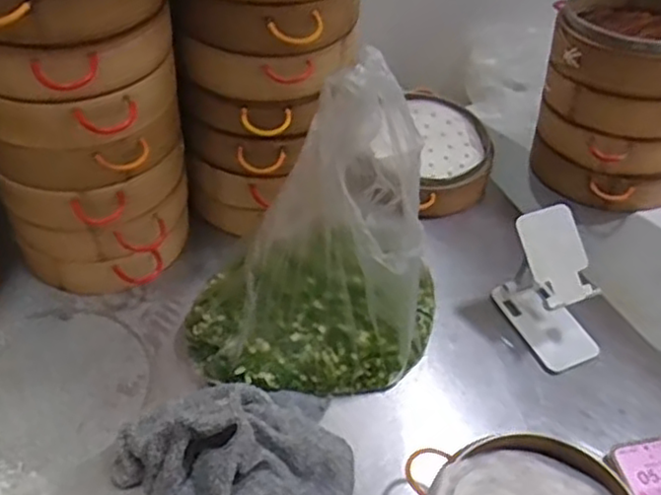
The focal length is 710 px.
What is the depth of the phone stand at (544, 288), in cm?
68.1
